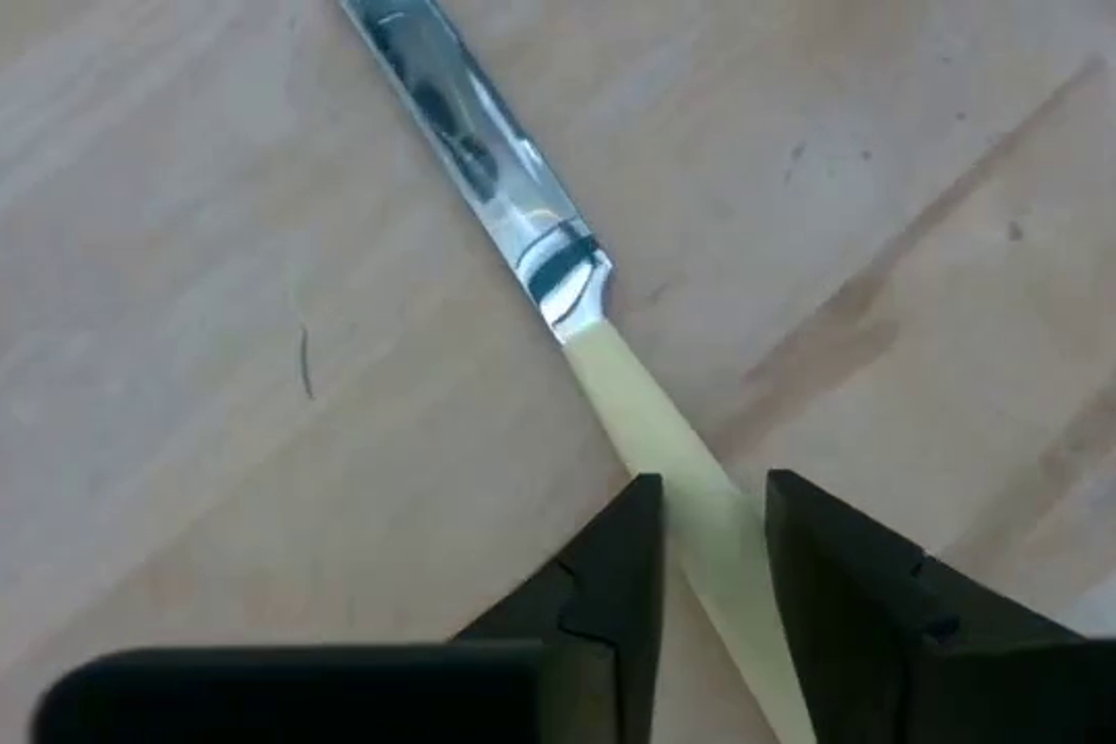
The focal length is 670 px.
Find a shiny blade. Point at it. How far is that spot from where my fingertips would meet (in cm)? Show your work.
Where the fingertips would meet: pixel (708, 496), depth ≈ 11.0 cm
Shiny blade: pixel (466, 125), depth ≈ 11.7 cm
Ahead = object depth - fingertip depth = 11.7 - 11.0 = 0.7 cm
Right of the fingertips ≈ -4.2 cm
Down from the fingertips ≈ -6.3 cm
Total distance = sqrt(ahead^2 + right^2 + down^2) = sqrt(0.7^2 + (-4.2)^2 + (-6.3)^2) = 7.6 cm
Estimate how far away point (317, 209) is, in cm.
11.7
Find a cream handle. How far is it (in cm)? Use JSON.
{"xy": [639, 404], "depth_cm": 11.1}
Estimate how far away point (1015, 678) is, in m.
0.04
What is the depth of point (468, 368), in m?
0.11
